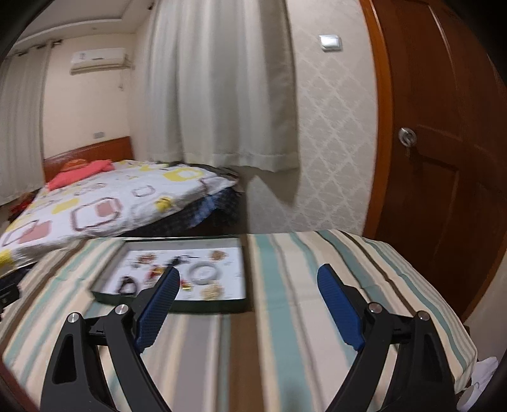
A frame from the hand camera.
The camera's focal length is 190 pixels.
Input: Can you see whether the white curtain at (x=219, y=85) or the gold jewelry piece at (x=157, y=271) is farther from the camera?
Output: The white curtain
